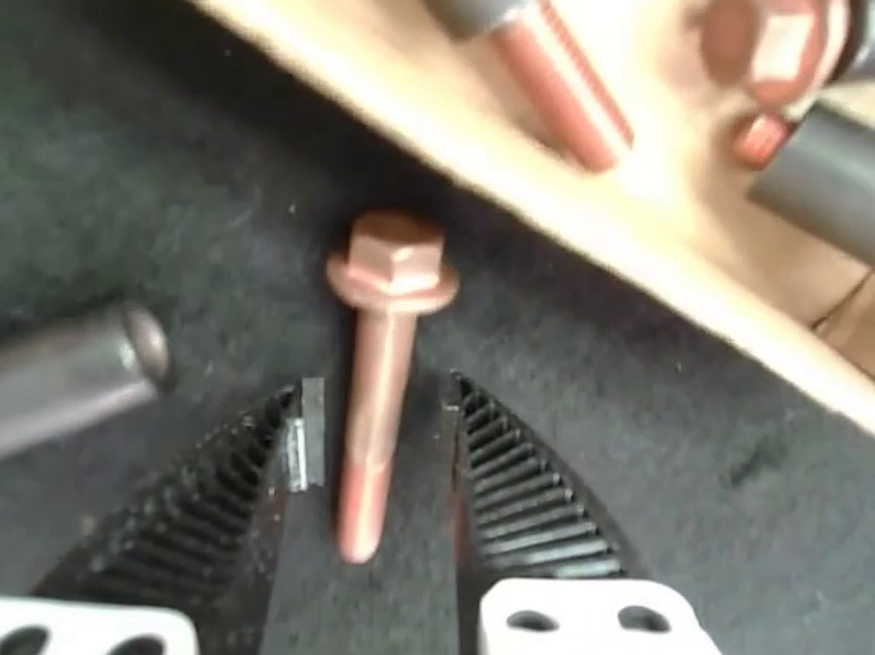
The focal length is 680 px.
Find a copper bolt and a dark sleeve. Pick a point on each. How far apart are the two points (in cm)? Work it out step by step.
Copper bolt: at (390, 278), depth ≈ 11.4 cm
Dark sleeve: at (43, 385), depth ≈ 11.8 cm
Gap in the image plane ≈ 6.2 cm
Depth gap = 11.8 - 11.4 = 0.4 cm
Distance = sqrt(gap in the image plane^2 + depth gap^2) = sqrt(6.2^2 + 0.4^2) = 6.2 cm
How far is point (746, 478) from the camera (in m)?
0.144
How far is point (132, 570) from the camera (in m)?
0.084
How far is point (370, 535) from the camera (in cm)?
14.2
